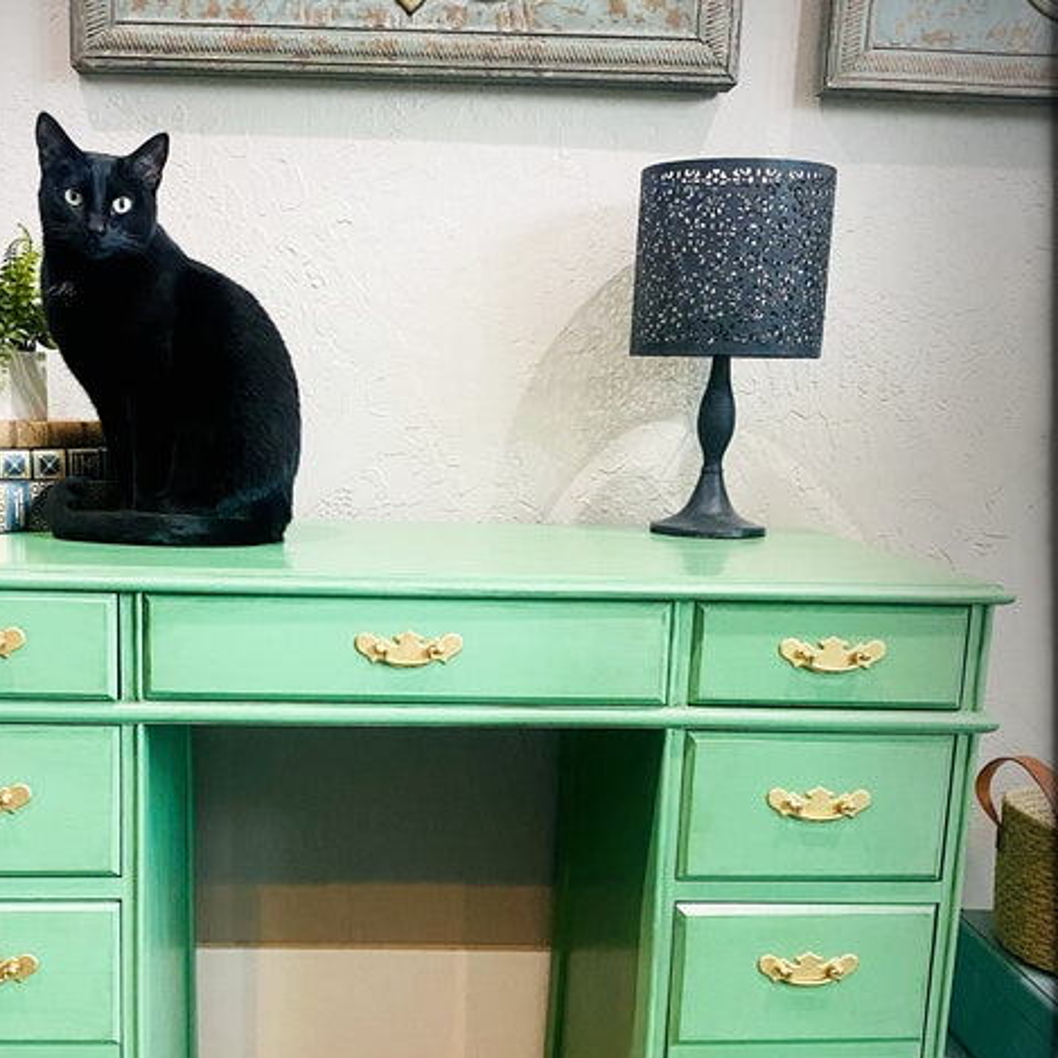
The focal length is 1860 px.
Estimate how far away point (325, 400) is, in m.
2.12
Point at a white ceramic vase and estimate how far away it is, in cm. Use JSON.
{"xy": [7, 386], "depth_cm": 189.7}
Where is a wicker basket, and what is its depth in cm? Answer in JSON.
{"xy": [1025, 862], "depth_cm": 196.1}
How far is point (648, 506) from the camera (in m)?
2.16
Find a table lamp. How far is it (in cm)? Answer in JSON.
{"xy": [729, 292], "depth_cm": 188.1}
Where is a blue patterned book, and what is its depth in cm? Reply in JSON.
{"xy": [7, 463], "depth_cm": 187.6}
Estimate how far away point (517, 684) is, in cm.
172.4
